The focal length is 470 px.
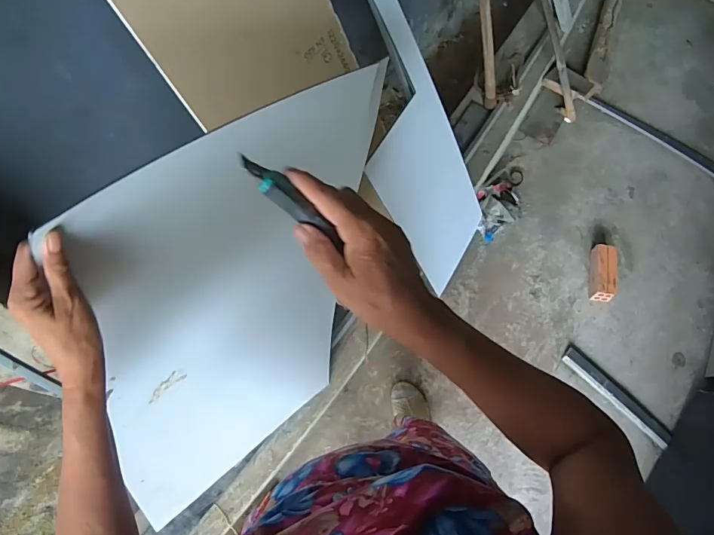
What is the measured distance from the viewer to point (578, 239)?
1.423 m

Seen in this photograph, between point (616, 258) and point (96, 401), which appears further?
point (616, 258)

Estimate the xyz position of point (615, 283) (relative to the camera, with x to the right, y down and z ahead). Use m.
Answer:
(0.806, 0.062, 1.294)

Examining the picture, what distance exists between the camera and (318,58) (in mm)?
833

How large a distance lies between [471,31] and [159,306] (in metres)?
1.961

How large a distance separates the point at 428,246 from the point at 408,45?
1.714 ft

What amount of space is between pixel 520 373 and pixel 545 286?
3.639 feet

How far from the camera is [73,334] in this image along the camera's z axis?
0.290 meters

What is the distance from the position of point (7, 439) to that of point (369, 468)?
3.121 feet

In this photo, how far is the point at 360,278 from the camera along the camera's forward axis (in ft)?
1.122

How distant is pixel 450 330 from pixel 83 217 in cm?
29.8

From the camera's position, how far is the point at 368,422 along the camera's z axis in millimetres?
1270

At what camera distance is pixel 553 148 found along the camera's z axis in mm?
1521

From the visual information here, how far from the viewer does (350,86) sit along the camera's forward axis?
612 mm

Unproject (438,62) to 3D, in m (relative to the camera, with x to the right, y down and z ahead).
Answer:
(0.357, -0.848, 1.802)

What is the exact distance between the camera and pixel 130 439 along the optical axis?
0.585m

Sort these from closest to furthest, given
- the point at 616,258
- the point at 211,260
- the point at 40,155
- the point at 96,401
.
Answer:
the point at 96,401, the point at 211,260, the point at 40,155, the point at 616,258

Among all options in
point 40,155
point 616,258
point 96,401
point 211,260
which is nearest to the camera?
point 96,401

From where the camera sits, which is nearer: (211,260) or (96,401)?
(96,401)

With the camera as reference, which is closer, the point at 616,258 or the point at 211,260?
the point at 211,260

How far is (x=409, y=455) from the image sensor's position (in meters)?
0.439

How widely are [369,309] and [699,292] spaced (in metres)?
1.532

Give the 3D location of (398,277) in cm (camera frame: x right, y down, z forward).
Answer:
(3.0, 0.7, 34.3)
